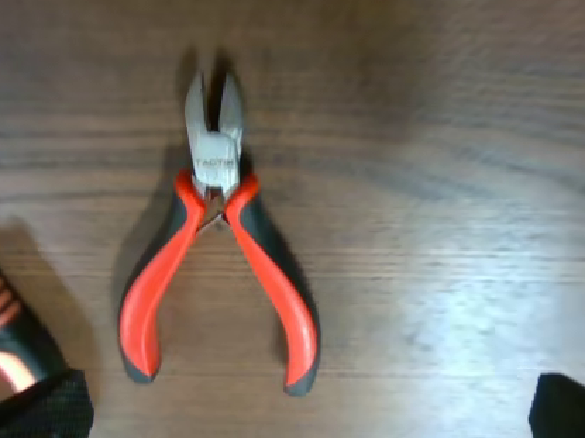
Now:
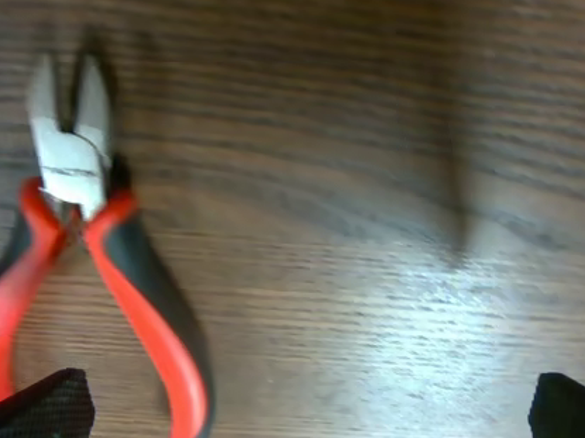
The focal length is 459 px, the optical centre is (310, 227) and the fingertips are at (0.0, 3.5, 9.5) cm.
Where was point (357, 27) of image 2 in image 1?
[429, 30]
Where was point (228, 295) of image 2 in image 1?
[329, 255]
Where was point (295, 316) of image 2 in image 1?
[383, 269]
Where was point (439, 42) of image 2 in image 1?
[495, 35]
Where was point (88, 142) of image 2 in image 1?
[228, 138]
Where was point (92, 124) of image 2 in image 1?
[231, 124]
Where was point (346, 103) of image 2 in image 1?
[423, 91]
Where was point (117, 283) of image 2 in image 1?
[250, 248]
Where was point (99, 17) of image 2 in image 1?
[231, 41]
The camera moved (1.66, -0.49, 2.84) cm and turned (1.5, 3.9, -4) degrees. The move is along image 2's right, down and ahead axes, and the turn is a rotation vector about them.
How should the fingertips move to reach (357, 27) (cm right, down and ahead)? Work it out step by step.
Same point in image 1: (429, 30)
Lens distortion: small
With the camera's turn undone = (429, 30) rotated by (-1.5, -3.9, 4) degrees = (408, 55)
Disparity in x = 408 − 357 = 51 px
Pixels from centre = 408 − 310 = 98 px
Depth = (focal length × move right − pixels from centre × move ahead) ÷ disparity = (459 × 1.66 − 98 × 2.84) ÷ 51 = (761.94 − 278.32) ÷ 51 = 483.62 ÷ 51 = 9.5 cm
Right of the camera = (x − centre x) × depth ÷ focal length = (357 − 310) × 9.5 ÷ 459 = 1.0 cm
Down from the camera = (y − centre y) × depth ÷ focal length = (27 − 227) × 9.5 ÷ 459 = -4.1 cm
From the fingertips = (right, down, depth) − fingertips = (1.0, -4.1, 9.5) − (0.0, 3.5, 9.5) = (1.0, -7.6, 0.0) cm
Between the fingers? no
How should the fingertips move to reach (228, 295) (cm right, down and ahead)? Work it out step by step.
Same point in image 1: (329, 255)
Lens distortion: small
With the camera's turn undone = (329, 255) rotated by (-1.5, -3.9, 4) degrees = (295, 267)
Disparity in x = 295 − 228 = 67 px
Pixels from centre = 295 − 310 = -15 px
Depth = (focal length × move right − pixels from centre × move ahead) ÷ disparity = (459 × 1.66 − (-15) × 2.84) ÷ 67 = (761.94 − (-42.6)) ÷ 67 = 804.54 ÷ 67 = 12.0 cm
Right of the camera = (x − centre x) × depth ÷ focal length = (228 − 310) × 12.0 ÷ 459 = -2.1 cm
Down from the camera = (y − centre y) × depth ÷ focal length = (295 − 227) × 12.0 ÷ 459 = 1.8 cm
From the fingertips = (right, down, depth) − fingertips = (-2.1, 1.8, 12.0) − (0.0, 3.5, 9.5) = (-2.1, -1.7, 2.5) cm
Between the fingers? no
